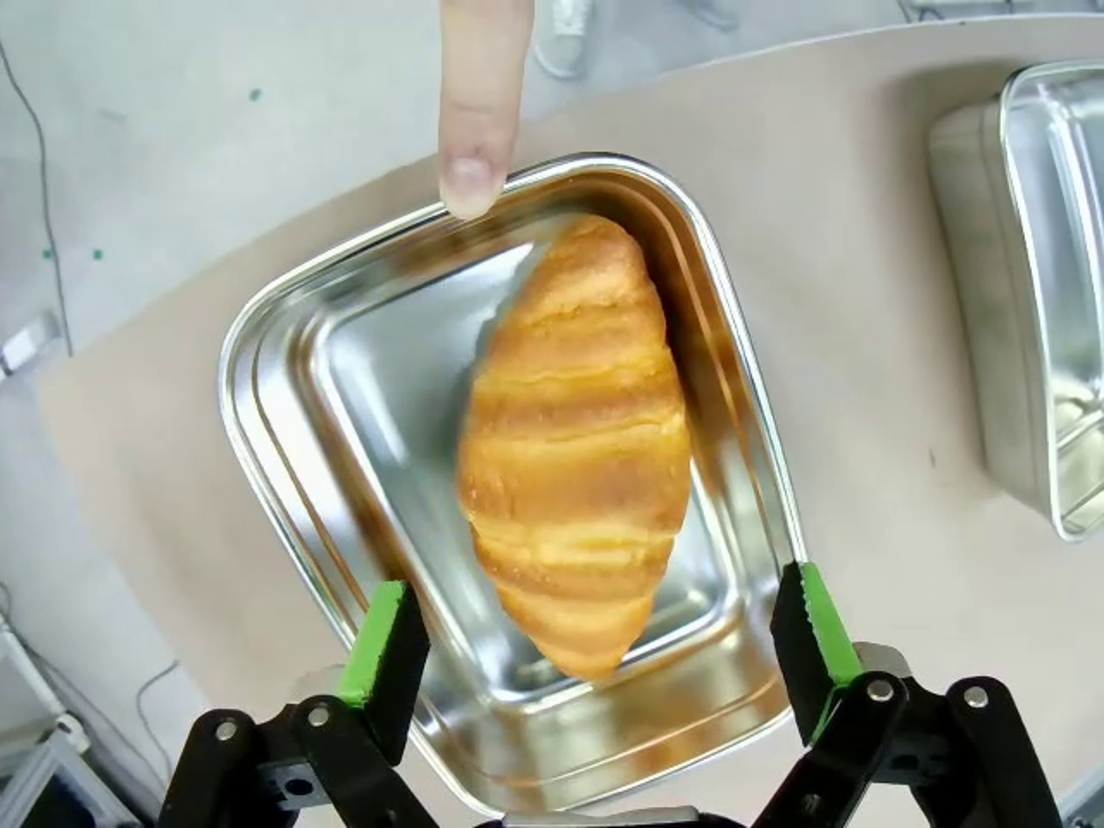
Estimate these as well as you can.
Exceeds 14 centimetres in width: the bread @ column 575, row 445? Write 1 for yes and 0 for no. 0
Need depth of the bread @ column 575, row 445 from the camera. 162 millimetres.
